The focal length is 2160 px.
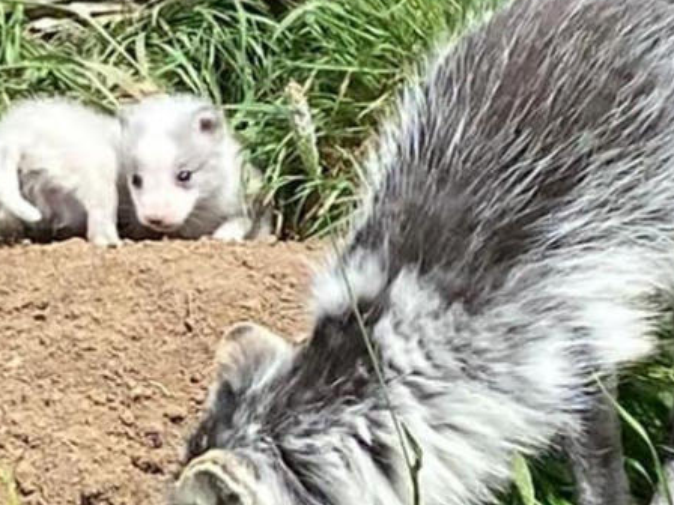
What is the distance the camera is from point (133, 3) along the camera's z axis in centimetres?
651

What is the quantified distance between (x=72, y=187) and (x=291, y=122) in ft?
2.09

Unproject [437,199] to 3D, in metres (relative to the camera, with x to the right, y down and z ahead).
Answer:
(0.22, -0.12, 4.69)

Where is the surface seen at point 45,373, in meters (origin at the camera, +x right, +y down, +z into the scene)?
(-0.70, 0.29, 5.26)

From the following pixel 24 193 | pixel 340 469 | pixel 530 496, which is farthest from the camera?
pixel 24 193

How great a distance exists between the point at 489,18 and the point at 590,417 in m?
1.19

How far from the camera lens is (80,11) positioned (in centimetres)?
650

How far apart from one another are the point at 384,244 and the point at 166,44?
2.05 meters

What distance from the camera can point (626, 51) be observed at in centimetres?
497

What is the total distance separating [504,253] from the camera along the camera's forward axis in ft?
15.0

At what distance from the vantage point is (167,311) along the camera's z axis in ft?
17.6

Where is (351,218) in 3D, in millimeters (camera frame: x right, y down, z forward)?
(34, -80, 5119)

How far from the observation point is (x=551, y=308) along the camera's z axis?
454cm

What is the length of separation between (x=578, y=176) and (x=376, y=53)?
4.96 ft

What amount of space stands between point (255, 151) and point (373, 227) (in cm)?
164

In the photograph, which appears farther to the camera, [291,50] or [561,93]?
[291,50]

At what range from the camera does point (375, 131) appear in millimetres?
6033

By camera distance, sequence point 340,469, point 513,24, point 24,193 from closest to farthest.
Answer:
point 340,469
point 513,24
point 24,193

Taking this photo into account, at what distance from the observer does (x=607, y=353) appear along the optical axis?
15.1 ft

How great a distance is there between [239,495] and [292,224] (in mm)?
2203

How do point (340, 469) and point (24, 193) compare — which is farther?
point (24, 193)

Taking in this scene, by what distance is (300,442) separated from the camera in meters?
4.30

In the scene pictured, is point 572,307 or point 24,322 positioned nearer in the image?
point 572,307
